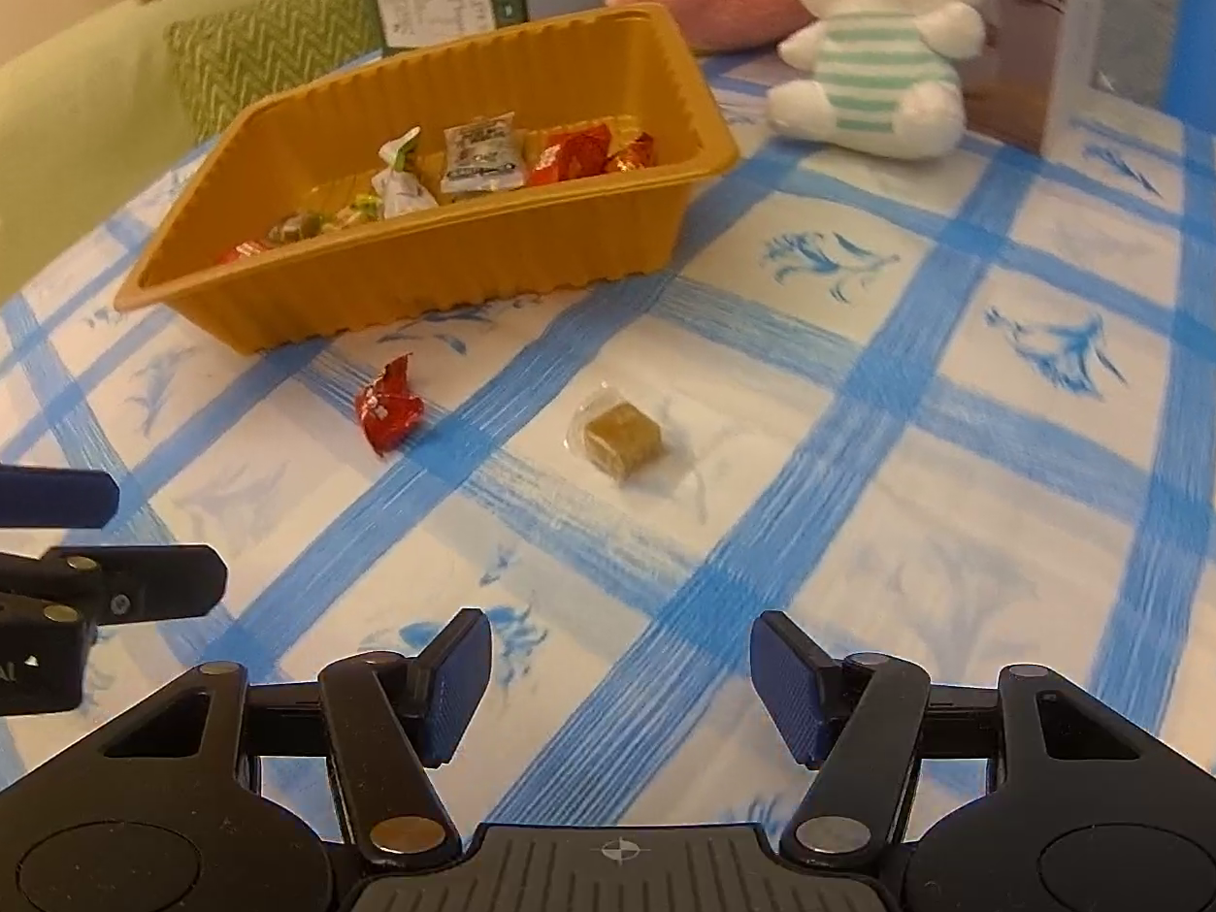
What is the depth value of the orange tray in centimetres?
24.4
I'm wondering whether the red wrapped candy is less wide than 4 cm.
yes
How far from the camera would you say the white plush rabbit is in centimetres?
30.2
